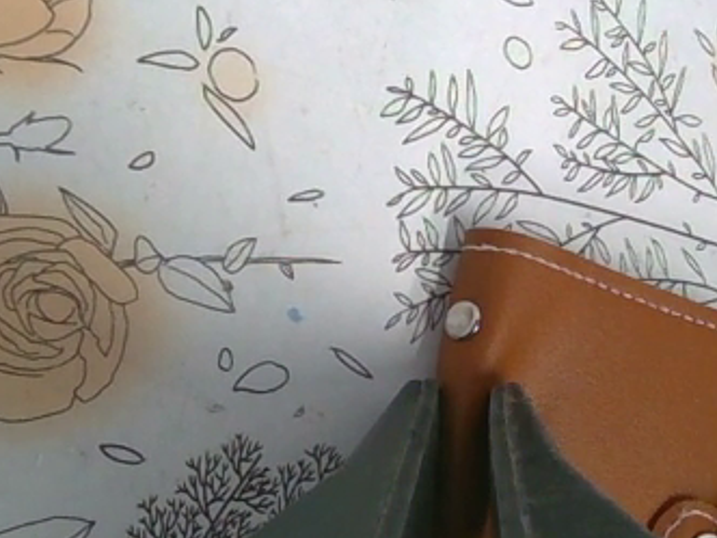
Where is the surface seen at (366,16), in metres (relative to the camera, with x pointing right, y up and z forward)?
(0.002, 0.040, 0.149)

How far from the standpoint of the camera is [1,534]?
0.394 ft

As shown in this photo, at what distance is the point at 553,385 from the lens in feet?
0.495

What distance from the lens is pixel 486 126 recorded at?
6.33 inches

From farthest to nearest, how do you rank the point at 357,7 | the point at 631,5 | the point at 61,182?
the point at 631,5, the point at 357,7, the point at 61,182

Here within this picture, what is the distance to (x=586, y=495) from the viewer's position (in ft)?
0.306

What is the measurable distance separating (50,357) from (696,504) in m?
0.111

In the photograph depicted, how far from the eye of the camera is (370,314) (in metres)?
0.148

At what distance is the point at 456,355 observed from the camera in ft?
0.486

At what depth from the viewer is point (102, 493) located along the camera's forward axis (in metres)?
0.126

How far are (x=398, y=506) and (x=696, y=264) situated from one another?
120 millimetres

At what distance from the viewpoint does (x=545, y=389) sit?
150 mm

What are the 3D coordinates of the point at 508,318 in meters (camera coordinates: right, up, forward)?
(0.024, -0.008, 0.148)

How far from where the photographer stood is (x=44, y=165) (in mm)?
124

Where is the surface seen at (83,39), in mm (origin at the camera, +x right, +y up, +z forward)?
(-35, 30, 126)

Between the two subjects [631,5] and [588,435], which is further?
[631,5]

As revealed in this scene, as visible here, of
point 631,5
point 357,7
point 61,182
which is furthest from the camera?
point 631,5

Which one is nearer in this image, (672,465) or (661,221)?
(672,465)

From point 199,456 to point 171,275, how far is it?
0.084 ft

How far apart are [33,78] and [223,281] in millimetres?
36
